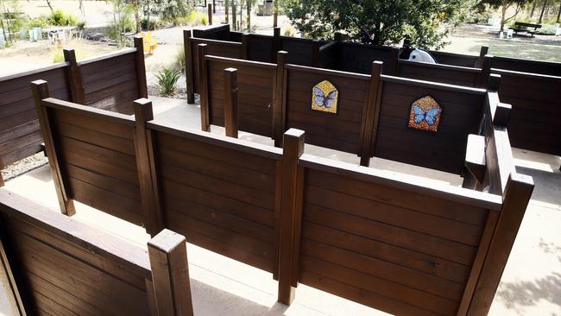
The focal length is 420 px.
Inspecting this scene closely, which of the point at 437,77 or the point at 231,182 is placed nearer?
the point at 231,182

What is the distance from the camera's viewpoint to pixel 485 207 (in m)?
2.86

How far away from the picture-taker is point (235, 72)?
634cm

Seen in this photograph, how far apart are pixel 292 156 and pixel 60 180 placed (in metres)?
3.36

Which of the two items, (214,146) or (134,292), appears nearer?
(134,292)

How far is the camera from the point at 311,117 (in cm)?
722

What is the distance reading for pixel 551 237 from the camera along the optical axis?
5.31m

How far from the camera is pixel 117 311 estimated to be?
2176mm

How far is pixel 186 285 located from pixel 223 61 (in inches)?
242

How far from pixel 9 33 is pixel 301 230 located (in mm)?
20936

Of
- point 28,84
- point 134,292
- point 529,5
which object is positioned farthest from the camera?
point 529,5

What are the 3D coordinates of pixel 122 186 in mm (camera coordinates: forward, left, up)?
(4727, 1803, -319)

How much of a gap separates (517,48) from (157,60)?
18620 millimetres

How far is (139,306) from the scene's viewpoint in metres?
2.07

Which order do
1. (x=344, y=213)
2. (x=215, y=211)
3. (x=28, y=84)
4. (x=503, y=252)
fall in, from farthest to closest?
(x=28, y=84), (x=215, y=211), (x=344, y=213), (x=503, y=252)

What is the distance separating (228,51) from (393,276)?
741cm

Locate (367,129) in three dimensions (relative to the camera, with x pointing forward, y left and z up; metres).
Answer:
(6.77, -1.41, 0.46)

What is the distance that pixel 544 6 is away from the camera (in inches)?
1347

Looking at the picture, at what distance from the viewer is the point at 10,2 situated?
78.5 feet

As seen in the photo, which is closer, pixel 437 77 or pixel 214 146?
pixel 214 146

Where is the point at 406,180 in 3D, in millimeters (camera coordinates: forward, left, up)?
(3088, -934, -170)

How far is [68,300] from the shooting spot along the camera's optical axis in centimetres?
245

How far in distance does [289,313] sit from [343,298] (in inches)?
21.6
